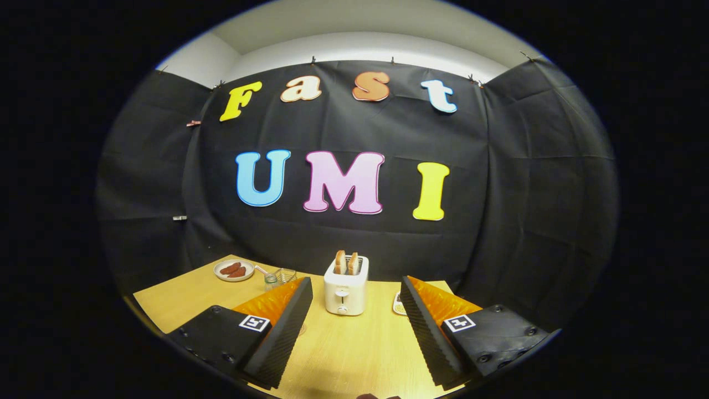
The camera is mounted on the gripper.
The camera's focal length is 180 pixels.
Question: What's the distance from my viewpoint to the white toaster at (345, 290)? Round it. Spell it out.
Answer: Forty-five centimetres.

Question: Depth to the small white plate at (234, 270), please. Round it. Spell it out.
Answer: Sixty-four centimetres.

Question: Has the spot at (300, 137) got more than 50 centimetres of space between it and the camera?
Answer: Yes.

Question: Compute the depth of the spot at (428, 205) in camera coordinates. Round it. Spell it out.
Answer: Seventy-nine centimetres.

Question: i need the depth for the spot at (479, 148)
Round it. Spell it out.
Answer: Seventy-six centimetres.

Question: Depth reading at the spot at (242, 99)? Round it. Spell it out.
Answer: Eighty centimetres.

Question: Tell me how far it is between the spot at (479, 148) and the white toaster at (345, 290). Round it. Spell it out.
Answer: Ninety-seven centimetres.

